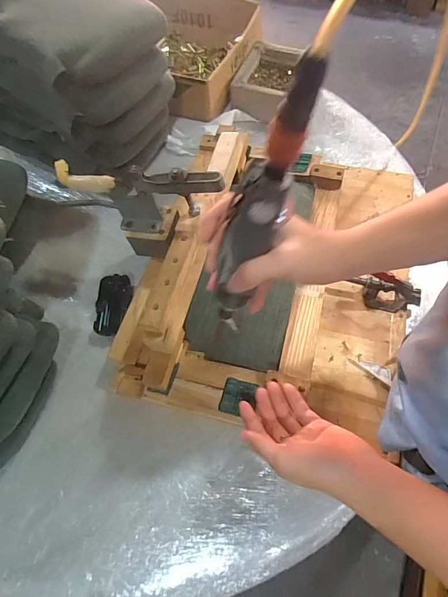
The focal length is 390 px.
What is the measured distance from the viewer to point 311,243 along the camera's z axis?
36.0 cm

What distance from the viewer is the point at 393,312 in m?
0.621

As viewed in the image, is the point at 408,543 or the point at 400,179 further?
the point at 400,179

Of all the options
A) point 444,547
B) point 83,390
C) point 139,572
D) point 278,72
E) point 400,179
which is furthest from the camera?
point 278,72

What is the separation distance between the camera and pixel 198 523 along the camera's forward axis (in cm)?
51.4

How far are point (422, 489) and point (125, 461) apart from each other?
0.387 metres

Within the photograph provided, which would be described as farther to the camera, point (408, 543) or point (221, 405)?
point (221, 405)

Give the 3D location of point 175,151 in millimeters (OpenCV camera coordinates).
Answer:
(-106, -324, 850)

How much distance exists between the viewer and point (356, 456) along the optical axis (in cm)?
38.5

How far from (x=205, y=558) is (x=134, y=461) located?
156mm

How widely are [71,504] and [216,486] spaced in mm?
198

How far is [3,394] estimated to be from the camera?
496 mm

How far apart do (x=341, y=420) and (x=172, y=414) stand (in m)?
0.249

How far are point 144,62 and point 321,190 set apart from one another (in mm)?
365

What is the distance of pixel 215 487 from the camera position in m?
0.534

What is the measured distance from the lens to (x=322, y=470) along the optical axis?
38.3 cm

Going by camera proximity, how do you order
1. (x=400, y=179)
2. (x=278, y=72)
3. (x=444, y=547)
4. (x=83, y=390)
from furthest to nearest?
(x=278, y=72) → (x=400, y=179) → (x=83, y=390) → (x=444, y=547)

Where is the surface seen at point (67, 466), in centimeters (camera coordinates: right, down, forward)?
(-22.5, 24.2, 55.3)

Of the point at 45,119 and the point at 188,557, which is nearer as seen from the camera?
the point at 188,557

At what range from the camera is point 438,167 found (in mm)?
1717

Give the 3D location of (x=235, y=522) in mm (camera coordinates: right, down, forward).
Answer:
(15, 298, 512)

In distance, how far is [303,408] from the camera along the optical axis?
466mm
